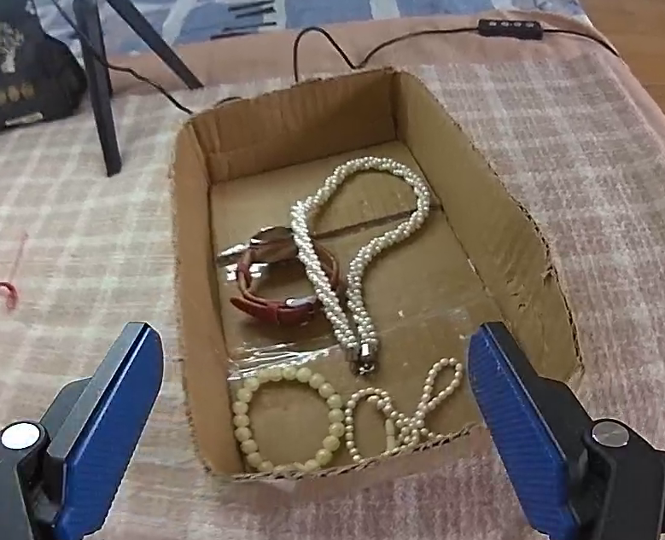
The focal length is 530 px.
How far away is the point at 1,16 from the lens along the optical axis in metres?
0.402

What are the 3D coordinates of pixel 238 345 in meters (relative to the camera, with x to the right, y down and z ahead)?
(-0.053, 0.044, 0.295)

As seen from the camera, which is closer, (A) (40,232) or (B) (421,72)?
(A) (40,232)

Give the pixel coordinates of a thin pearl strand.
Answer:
(408,413)

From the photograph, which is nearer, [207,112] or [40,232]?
[207,112]

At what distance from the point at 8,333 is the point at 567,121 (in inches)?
18.03

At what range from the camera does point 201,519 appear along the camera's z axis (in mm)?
238

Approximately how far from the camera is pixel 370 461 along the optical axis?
18.7 cm

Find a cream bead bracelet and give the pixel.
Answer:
(287, 423)

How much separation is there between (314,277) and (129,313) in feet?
0.420

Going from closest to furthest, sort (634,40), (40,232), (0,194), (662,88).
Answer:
(40,232) < (0,194) < (662,88) < (634,40)

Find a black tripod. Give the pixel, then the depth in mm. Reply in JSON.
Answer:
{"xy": [86, 25], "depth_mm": 366}

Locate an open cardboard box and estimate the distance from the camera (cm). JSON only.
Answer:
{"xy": [504, 213], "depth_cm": 27.1}

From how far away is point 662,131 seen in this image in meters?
0.375

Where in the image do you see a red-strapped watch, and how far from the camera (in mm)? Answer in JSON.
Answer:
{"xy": [270, 285], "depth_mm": 318}

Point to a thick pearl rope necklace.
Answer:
[359,240]

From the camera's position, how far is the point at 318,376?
0.879 ft

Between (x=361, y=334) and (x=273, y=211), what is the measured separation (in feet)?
0.407

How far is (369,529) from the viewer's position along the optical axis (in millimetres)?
229

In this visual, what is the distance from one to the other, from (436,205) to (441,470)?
6.97 inches

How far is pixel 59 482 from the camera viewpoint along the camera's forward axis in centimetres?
6.9

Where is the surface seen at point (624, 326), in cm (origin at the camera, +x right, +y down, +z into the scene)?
(16.9, 3.8, 27.2)

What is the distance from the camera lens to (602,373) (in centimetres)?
25.8
